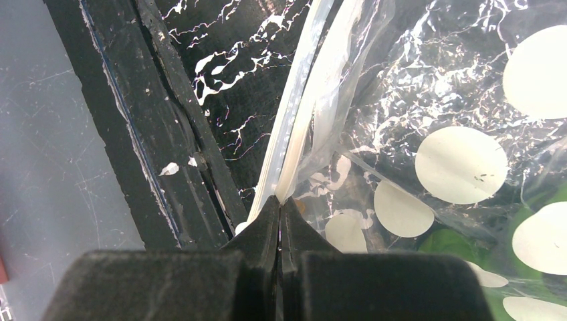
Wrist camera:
Would you say the spot at (551, 258) lies more than 40 centimeters from where the camera is?
[1] No
[2] Yes
1
Is the spot at (261, 101) nearer to the camera than the spot at (413, 249), or the other way round?
[1] the spot at (413, 249)
[2] the spot at (261, 101)
1
The spot at (174, 117) from the spot at (551, 258), distance?
[1] 133.0 centimeters
[2] 16.5 centimeters
[3] 66.4 centimeters
[4] 33.1 centimeters
4
Tell me if the spot at (174, 117) is beyond 70 centimeters from the camera.
[1] No
[2] Yes
1
Identify whichever of the spot at (376, 38) and the spot at (160, 221) lies farther from the camera.
[1] the spot at (376, 38)
[2] the spot at (160, 221)
2
What is the depth value of the spot at (355, 31)?
[1] 13.4 centimeters
[2] 22.9 centimeters
2
